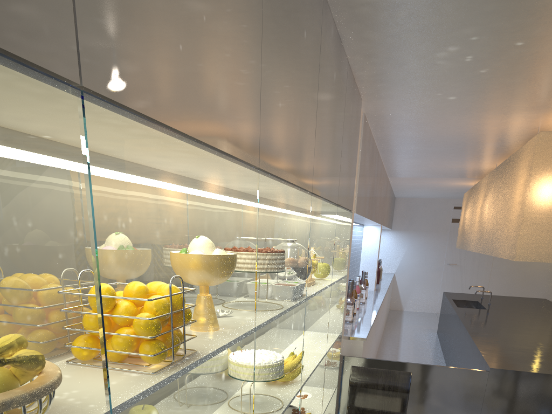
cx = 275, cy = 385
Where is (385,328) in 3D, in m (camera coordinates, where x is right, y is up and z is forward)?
(1.03, 0.54, 4.20)

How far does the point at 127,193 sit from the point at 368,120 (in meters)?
1.66

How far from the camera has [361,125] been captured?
1.58m

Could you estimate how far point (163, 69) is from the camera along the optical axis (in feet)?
1.15

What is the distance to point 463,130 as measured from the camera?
176 centimetres

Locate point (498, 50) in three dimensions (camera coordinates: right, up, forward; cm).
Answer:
(51, 77, 102)

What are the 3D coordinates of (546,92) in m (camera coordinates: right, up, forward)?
(0.78, 0.85, 1.28)

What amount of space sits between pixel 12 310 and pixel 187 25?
0.30 meters

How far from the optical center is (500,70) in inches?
44.6

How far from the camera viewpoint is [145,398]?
0.38 meters

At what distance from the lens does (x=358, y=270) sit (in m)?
3.27

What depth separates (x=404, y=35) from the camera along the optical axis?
955mm

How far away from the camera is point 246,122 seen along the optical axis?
20.6 inches

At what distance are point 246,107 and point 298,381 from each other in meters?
0.59

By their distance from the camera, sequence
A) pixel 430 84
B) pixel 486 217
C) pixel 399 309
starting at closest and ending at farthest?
pixel 430 84 < pixel 486 217 < pixel 399 309

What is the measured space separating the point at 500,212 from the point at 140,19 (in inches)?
81.1

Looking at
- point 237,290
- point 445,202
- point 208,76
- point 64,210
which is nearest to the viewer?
point 64,210

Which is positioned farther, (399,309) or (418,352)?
(399,309)

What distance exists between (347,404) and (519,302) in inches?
104

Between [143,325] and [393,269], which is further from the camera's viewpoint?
[393,269]

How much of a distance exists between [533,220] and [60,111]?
5.62ft

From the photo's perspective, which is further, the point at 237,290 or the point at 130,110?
the point at 237,290

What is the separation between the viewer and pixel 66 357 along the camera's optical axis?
285mm
